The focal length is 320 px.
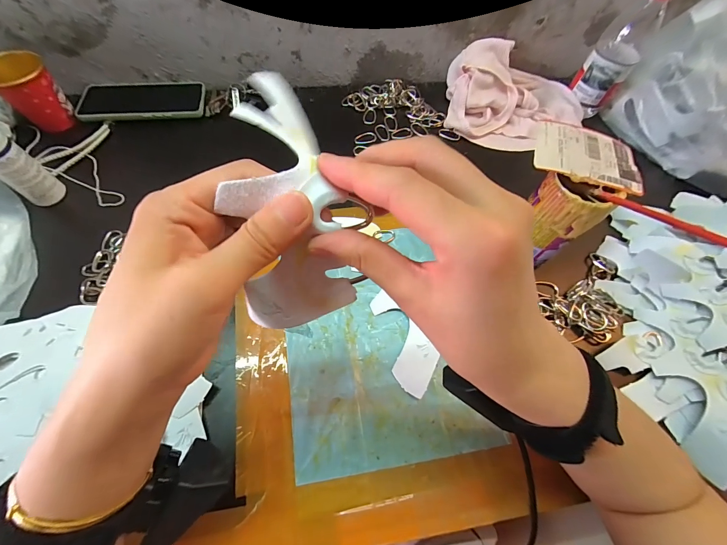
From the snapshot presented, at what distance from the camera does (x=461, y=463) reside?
29.4cm

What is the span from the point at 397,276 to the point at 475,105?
0.454 meters

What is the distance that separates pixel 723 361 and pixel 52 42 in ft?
2.886

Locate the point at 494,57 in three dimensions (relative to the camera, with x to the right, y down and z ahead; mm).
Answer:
(199, -326, 481)

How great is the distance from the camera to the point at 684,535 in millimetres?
206

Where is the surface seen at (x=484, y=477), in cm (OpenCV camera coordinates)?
(11.1, 18.7, 29.0)

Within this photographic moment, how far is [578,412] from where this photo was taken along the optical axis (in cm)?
16.9

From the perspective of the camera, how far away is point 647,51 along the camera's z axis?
1.460 ft

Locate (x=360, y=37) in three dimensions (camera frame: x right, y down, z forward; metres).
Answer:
(-0.005, -0.348, 0.470)

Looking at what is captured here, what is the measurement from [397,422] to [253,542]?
151 mm

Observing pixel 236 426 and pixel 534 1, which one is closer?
pixel 236 426

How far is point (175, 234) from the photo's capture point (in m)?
0.131

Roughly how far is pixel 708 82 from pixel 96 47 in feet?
2.628

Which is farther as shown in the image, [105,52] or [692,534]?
[105,52]

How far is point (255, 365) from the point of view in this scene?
320mm

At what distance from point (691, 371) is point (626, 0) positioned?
521 millimetres

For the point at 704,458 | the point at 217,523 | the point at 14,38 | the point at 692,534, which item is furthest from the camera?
the point at 14,38

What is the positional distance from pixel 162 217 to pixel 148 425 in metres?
0.104

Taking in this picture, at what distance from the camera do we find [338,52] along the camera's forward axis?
481 mm

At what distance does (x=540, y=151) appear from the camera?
12.15 inches

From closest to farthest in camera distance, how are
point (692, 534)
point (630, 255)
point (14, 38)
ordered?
1. point (692, 534)
2. point (630, 255)
3. point (14, 38)

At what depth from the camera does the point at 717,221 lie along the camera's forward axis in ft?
1.124

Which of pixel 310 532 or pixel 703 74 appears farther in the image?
pixel 703 74
